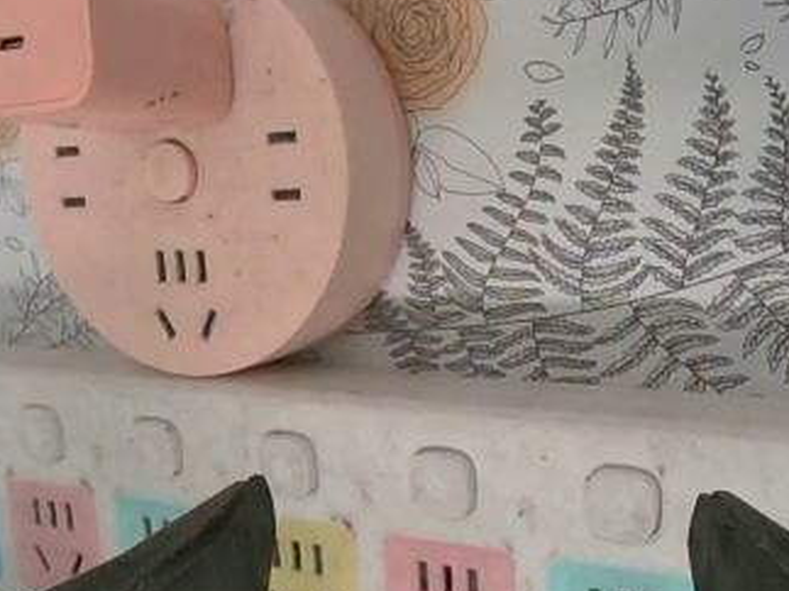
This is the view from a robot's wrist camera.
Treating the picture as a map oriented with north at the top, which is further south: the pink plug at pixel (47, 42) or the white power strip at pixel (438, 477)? The white power strip.
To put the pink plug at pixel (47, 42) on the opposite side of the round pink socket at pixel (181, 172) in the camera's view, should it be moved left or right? Right.
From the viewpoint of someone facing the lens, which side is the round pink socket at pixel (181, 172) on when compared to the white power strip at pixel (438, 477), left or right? Right.
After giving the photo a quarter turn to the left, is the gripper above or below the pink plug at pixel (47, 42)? Above.
